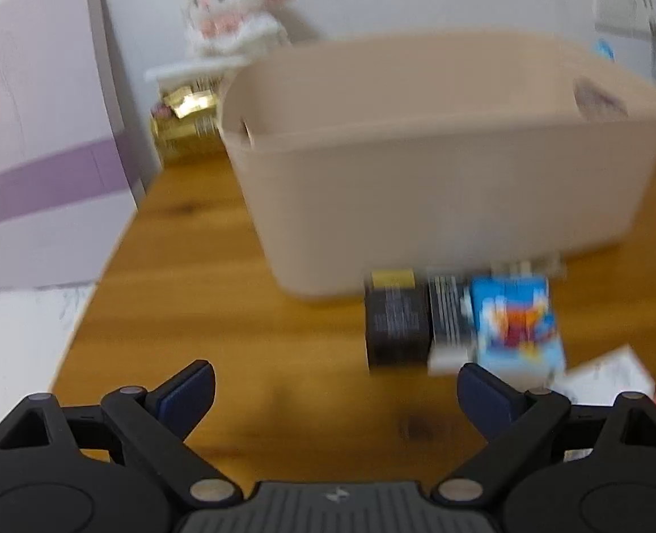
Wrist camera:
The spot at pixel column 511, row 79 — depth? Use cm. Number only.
36.2
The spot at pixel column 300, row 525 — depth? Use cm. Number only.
5.2
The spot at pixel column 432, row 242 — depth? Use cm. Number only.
23.2
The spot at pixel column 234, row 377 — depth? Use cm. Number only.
24.1
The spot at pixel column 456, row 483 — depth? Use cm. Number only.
6.1
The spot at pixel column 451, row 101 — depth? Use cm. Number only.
37.4
